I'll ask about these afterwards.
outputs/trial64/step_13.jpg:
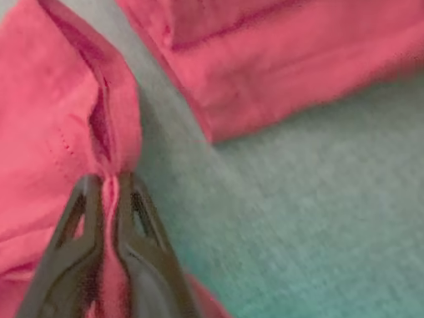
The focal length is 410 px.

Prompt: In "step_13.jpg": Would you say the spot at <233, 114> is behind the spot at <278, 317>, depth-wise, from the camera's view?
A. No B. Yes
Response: B

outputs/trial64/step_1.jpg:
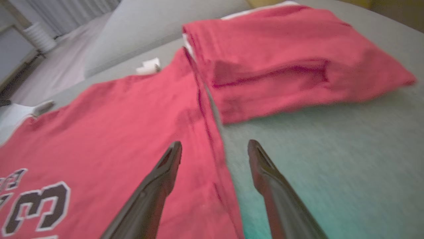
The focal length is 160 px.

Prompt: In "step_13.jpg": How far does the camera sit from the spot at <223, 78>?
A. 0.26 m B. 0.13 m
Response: B

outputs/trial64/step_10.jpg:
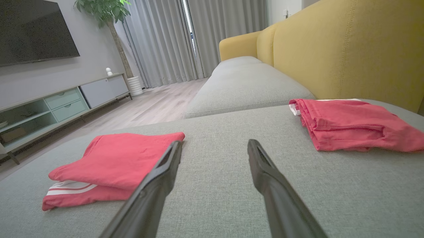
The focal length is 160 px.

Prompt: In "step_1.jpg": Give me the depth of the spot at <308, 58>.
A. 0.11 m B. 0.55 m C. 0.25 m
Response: A

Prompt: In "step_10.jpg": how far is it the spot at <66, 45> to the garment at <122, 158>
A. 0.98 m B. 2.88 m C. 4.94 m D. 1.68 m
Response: B

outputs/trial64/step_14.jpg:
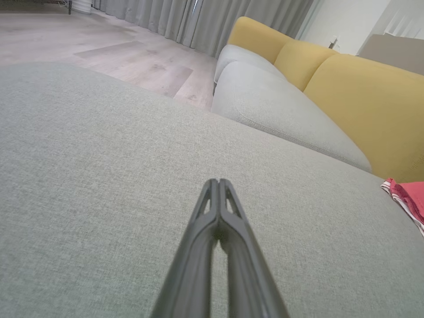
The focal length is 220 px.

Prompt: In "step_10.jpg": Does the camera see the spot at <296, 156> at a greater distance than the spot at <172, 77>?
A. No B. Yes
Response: A

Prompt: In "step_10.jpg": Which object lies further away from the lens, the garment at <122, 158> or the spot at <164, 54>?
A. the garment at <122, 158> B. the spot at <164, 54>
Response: B

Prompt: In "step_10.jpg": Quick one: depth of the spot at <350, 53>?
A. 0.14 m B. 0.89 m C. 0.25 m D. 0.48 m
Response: D

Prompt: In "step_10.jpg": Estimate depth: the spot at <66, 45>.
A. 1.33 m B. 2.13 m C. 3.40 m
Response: B

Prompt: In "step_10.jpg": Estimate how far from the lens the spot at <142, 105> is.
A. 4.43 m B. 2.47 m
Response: B

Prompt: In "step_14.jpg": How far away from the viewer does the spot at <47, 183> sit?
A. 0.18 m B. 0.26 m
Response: A

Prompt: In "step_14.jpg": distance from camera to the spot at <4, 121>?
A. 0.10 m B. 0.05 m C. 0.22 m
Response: C

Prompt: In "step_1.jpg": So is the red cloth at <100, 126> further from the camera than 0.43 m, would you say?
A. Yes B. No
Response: B

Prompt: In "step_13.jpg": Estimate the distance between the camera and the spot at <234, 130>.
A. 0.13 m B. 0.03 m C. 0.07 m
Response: A

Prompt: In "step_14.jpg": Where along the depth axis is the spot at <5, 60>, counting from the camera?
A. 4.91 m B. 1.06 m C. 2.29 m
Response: B

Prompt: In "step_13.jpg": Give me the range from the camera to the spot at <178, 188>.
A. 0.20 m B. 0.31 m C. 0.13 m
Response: C

